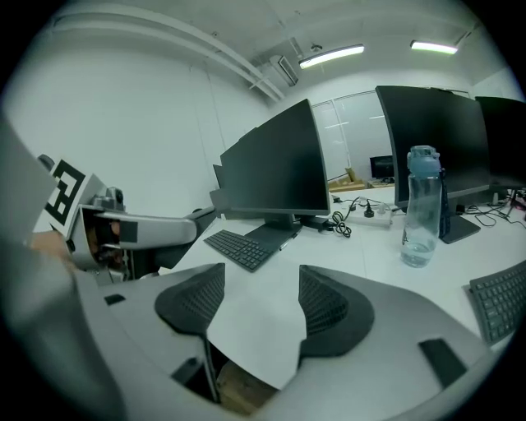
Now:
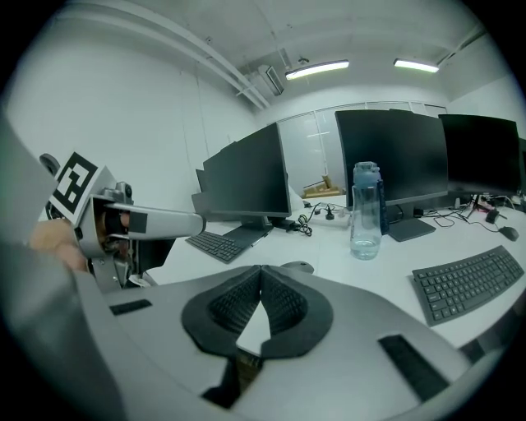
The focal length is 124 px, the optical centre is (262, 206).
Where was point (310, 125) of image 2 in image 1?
[328, 115]
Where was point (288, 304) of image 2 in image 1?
on the gripper
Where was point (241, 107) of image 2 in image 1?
[255, 100]
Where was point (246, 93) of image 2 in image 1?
[260, 85]
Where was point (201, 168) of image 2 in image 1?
[219, 163]
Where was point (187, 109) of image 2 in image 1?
[200, 105]
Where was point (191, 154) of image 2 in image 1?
[207, 150]
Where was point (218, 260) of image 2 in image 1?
[241, 267]
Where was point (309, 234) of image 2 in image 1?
[348, 235]
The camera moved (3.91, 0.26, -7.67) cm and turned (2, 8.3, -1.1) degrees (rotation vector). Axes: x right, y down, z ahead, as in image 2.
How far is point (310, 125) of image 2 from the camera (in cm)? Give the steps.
In image 1: (328, 115)
Lens distortion: too large to triangulate
Estimated depth ≈ 233.7 cm
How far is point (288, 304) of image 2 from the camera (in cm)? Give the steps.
In image 1: it moves with the camera, so can't triangulate
Estimated depth ≈ 6.9 cm
